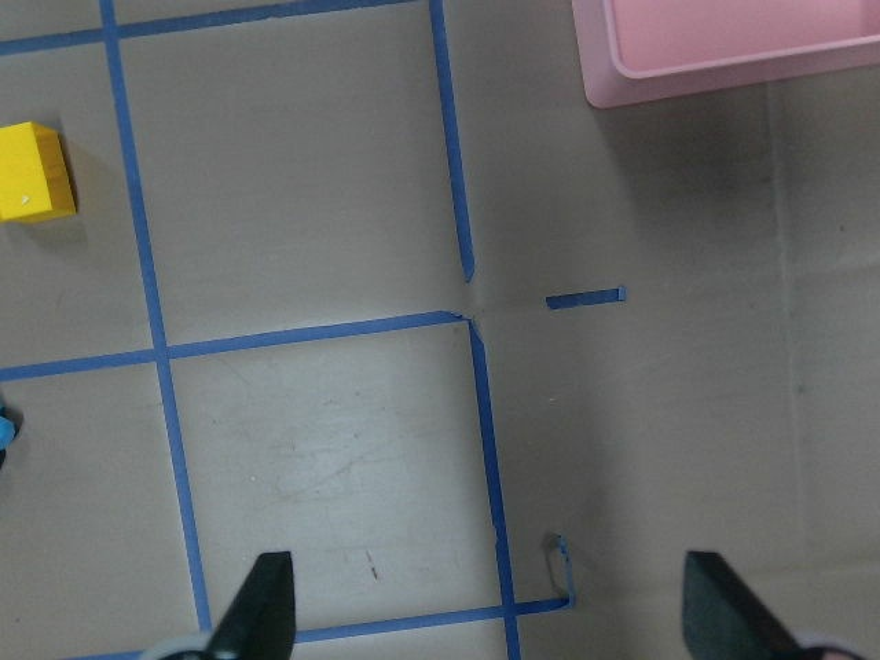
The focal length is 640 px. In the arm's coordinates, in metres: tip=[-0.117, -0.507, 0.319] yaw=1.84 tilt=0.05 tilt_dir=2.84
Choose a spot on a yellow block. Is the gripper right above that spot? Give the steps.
Yellow block: at (36, 173)
Where the gripper would land: (452, 376)
Offset right in the picture: about -0.289 m
Offset up in the picture: about 0.153 m
Picture right, in the arm's axes = (cos(yaw), sin(yaw)) = (cos(1.84), sin(1.84)) = (-0.266, 0.964)
Picture up, in the arm's axes = (-sin(yaw), cos(yaw)) = (-0.964, -0.266)
Move = offset right * picture right + offset up * picture up = -0.289 * (-0.266, 0.964) + 0.153 * (-0.964, -0.266) = (-0.071, -0.319) m
Target = tip + move = (-0.117, -0.507) + (-0.071, -0.319) = (-0.188, -0.826) m
Length of the move = sqrt((-0.071)^2 + (-0.319)^2) = 0.327 m
Lined up (within 0.02 m)? 0.327 >= 0.02, so no
